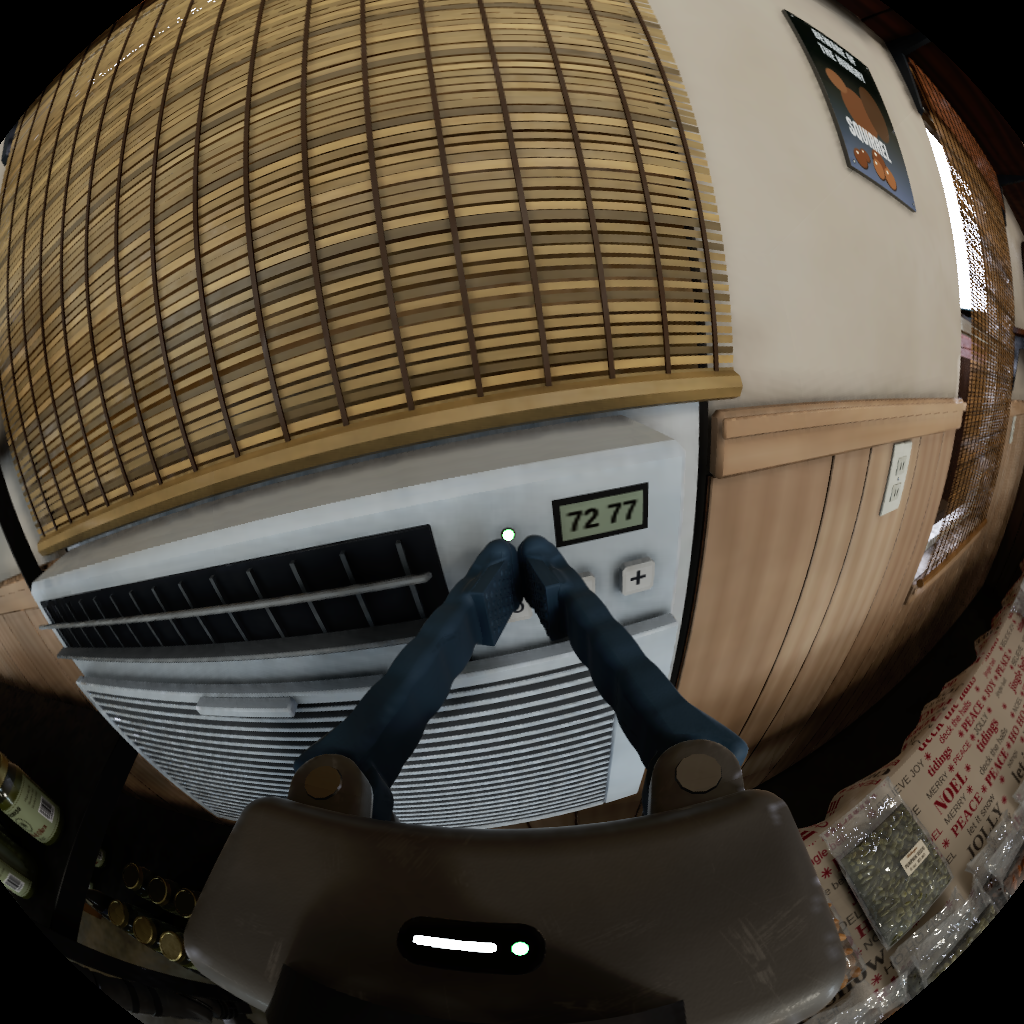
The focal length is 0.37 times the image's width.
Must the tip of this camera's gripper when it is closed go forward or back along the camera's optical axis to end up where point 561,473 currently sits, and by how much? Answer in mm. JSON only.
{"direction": "forward", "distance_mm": 25}

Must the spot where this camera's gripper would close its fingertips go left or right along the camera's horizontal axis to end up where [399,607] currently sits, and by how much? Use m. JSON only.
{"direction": "left", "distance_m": 0.071}

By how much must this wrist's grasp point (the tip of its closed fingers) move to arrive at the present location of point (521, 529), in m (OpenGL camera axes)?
(0.001, 0.016, -0.033)

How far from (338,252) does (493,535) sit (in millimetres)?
206

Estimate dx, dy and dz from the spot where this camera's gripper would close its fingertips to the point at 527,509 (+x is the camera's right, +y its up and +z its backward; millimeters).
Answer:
(4, 27, -29)

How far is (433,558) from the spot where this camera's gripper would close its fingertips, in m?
0.056

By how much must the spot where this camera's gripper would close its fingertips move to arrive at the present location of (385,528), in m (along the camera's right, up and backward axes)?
(-0.072, 0.017, -0.021)

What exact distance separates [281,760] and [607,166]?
1.809 ft

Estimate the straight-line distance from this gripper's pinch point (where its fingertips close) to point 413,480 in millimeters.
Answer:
78

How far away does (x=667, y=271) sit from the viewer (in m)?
0.219

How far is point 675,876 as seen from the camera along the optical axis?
0.030 metres

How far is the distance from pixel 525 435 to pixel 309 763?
0.228 meters

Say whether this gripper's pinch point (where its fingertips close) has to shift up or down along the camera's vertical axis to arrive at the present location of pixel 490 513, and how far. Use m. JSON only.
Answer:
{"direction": "up", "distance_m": 0.025}

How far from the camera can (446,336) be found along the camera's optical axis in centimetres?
22.1

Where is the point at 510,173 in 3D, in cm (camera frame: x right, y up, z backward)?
(-0.1, 22.1, -17.8)

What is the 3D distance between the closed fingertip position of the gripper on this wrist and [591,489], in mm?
62

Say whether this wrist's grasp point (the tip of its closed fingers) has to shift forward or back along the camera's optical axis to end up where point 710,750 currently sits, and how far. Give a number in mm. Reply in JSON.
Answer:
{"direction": "back", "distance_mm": 118}

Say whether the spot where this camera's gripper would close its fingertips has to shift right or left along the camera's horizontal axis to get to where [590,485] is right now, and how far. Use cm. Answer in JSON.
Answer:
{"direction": "right", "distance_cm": 3.9}

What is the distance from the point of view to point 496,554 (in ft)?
0.515

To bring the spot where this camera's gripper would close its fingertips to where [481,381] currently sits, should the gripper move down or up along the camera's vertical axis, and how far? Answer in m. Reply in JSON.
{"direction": "up", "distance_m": 0.110}
